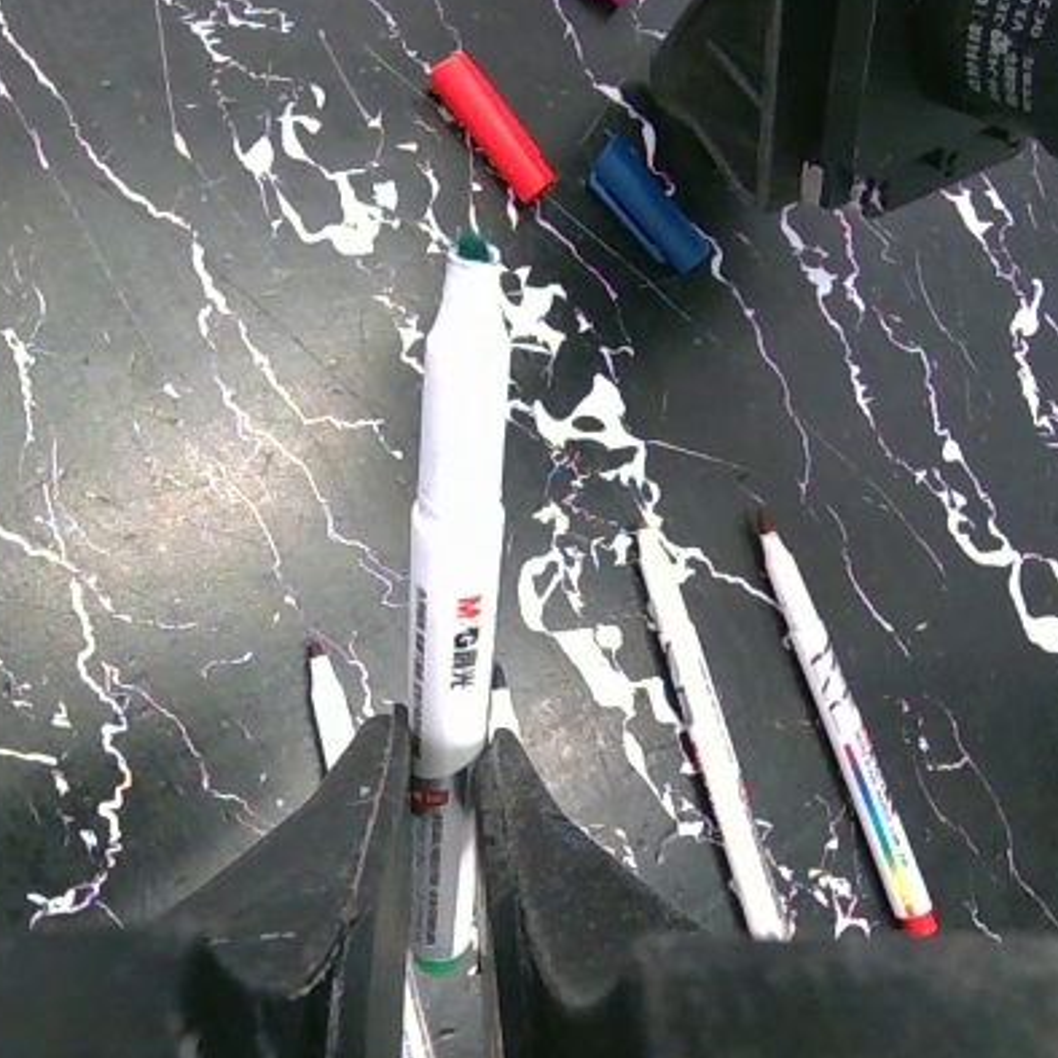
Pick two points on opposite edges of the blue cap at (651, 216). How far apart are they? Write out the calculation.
Physical size ~ 4.1 cm
Edge pixels: (601, 154), (694, 269)
Size in pixels = sqrt((694 - 601)**2 + (269 - 154)**2) = 148 px
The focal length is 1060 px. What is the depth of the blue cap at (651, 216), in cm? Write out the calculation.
Distance = focal length * physical size / size in pixels = 1060 * 4.1 / 148 = 29.4 cm
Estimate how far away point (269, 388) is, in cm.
26.7
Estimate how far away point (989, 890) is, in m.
0.327
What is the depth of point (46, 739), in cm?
24.6
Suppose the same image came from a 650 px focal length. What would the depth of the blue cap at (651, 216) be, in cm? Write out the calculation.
Distance = focal length * physical size / size in pixels = 650 * 4.1 / 148 = 18.0 cm
